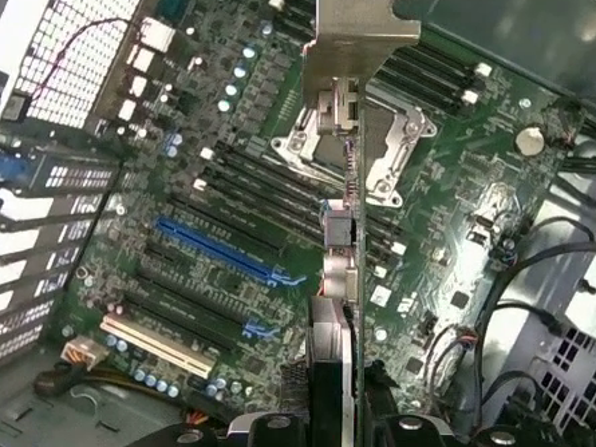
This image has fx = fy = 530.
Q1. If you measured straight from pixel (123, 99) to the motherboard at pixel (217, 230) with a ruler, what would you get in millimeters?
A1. 112

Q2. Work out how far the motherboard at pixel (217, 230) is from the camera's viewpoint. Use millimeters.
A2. 384

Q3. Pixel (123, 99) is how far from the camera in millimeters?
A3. 369

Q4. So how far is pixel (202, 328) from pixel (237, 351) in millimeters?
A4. 31

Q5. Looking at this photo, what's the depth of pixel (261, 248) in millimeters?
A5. 381

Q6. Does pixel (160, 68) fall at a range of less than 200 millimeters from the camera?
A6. No.

